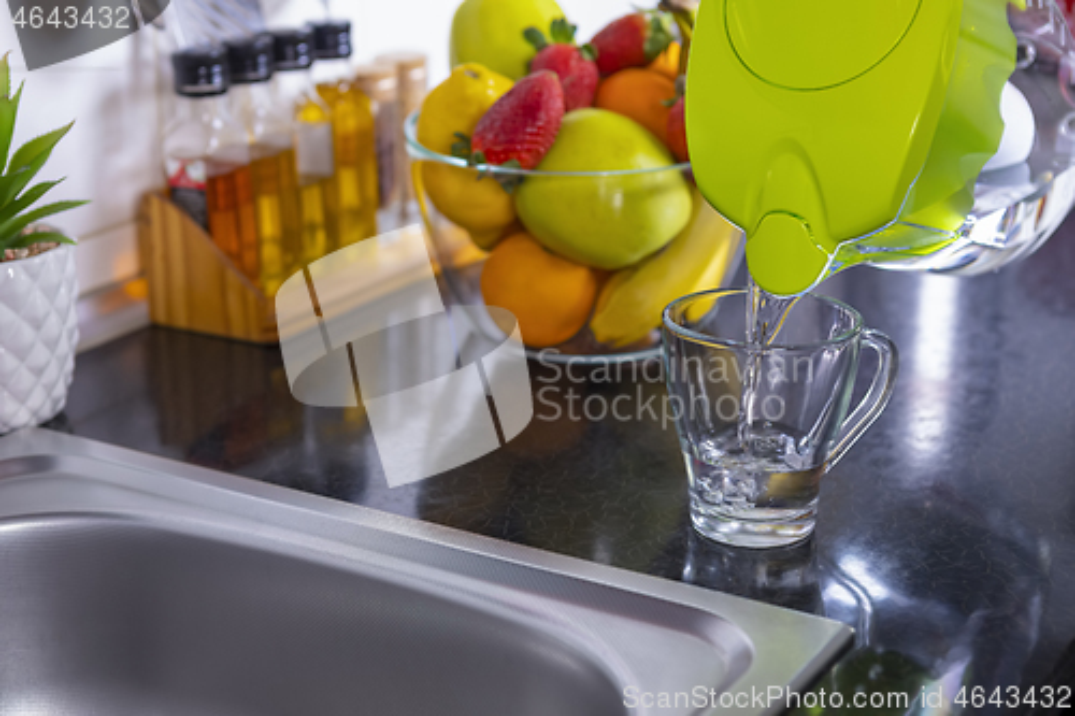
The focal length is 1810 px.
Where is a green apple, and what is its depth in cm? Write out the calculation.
Location: (609, 198)
Endpoints: (517, 190), (689, 194)
Apparent size = √((689 - 517)² + (194 - 190)²) = 172 px
Real size ≈ 9.7 cm
Depth = focal length × real size / apparent size = 1810 × 9.7 / 172 = 102.1 cm
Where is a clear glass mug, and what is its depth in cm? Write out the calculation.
Location: (781, 409)
Endpoints: (736, 545), (798, 299)
Apparent size = √((798 - 736)² + (545 - 299)²) = 254 px
Real size ≈ 12.3 cm
Depth = focal length × real size / apparent size = 1810 × 12.3 / 254 = 87.6 cm
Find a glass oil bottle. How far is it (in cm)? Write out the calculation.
Location: (267, 162)
Endpoints: (252, 37), (278, 289)
Apparent size = √((278 - 252)² + (289 - 37)²) = 253 px
Real size ≈ 15.6 cm
Depth = focal length × real size / apparent size = 1810 × 15.6 / 253 = 111.6 cm
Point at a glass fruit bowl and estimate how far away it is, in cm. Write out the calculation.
Location: (570, 248)
Endpoints: (420, 209), (729, 278)
Apparent size = √((729 - 420)² + (278 - 209)²) = 317 px
Real size ≈ 18.3 cm
Depth = focal length × real size / apparent size = 1810 × 18.3 / 317 = 104.5 cm
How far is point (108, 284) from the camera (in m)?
1.128
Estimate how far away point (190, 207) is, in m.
1.112
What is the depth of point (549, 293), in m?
1.040
